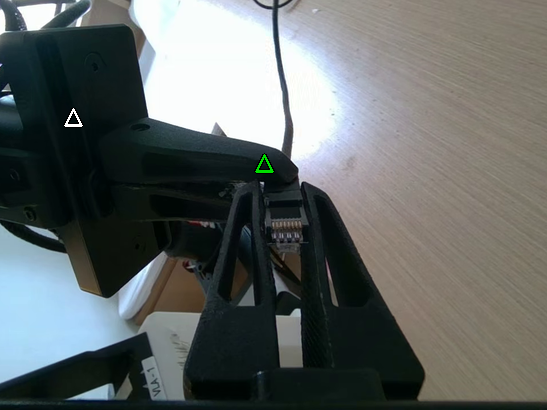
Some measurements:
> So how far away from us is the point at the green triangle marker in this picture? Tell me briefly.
Maybe 13.2 centimetres.
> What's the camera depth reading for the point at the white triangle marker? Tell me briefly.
Estimated at 13.8 centimetres.
